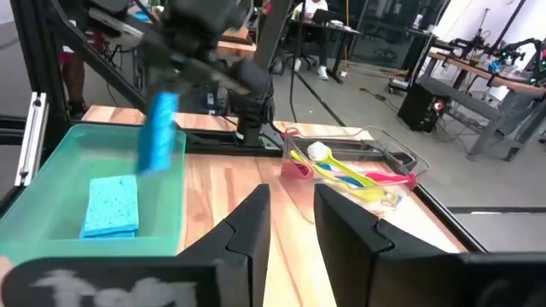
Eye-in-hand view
What's the distance to point 367,237 from the camera position?
1) 0.09 m
2) 0.07 m
-> 2) 0.07 m
What's the distance to point 484,223 from the camera position?
1) 1.98 m
2) 2.80 m
-> 1) 1.98 m
What's the distance to point 57,199 from the camera position?
1) 0.40 m
2) 0.83 m
-> 1) 0.40 m
